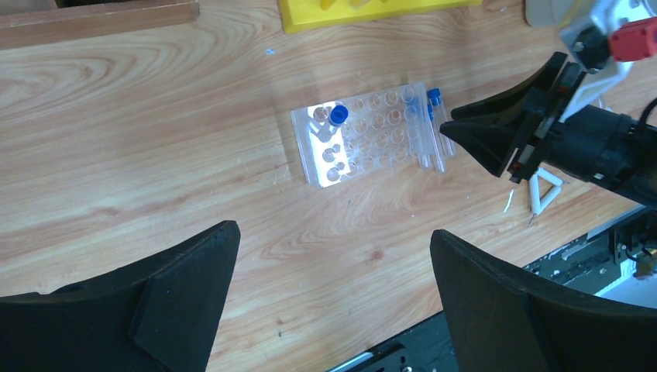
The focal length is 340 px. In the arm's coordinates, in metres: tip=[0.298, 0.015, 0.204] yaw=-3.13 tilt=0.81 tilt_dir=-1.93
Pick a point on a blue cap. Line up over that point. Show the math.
Blue cap: at (338, 116)
Where the gripper would land: (265, 183)
Error right in the picture ~ 0.045 m
Error up in the picture ~ 0.060 m
Picture right, in the arm's axes = (cos(yaw), sin(yaw)) = (cos(-3.13), sin(-3.13)) = (-1.000, -0.012)
Picture up, in the arm's axes = (-sin(yaw), cos(yaw)) = (0.012, -1.000)
Move = error right * picture right + error up * picture up = 0.045 * (-1.000, -0.012) + 0.060 * (0.012, -1.000) = (-0.044, -0.061) m
Goal = tip + move = (0.298, 0.015) + (-0.044, -0.061) = (0.254, -0.046) m
Distance to move = sqrt((-0.044)**2 + (-0.061)**2) = 0.075 m
Lined up before moving (within 0.02 m)? 0.075 >= 0.02, so no
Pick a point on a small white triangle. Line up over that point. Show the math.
Small white triangle: at (539, 203)
Where the gripper would land: (265, 183)
Error right in the picture ~ 0.377 m
Error up in the picture ~ -0.035 m
Picture right, in the arm's axes = (cos(yaw), sin(yaw)) = (cos(-3.13), sin(-3.13)) = (-1.000, -0.012)
Picture up, in the arm's axes = (-sin(yaw), cos(yaw)) = (0.012, -1.000)
Move = error right * picture right + error up * picture up = 0.377 * (-1.000, -0.012) + (-0.035) * (0.012, -1.000) = (-0.377, 0.030) m
Goal = tip + move = (0.298, 0.015) + (-0.377, 0.030) = (-0.079, 0.045) m
Distance to move = sqrt((-0.377)**2 + 0.030**2) = 0.378 m
Lined up before moving (within 0.02 m)? 0.378 >= 0.02, so no
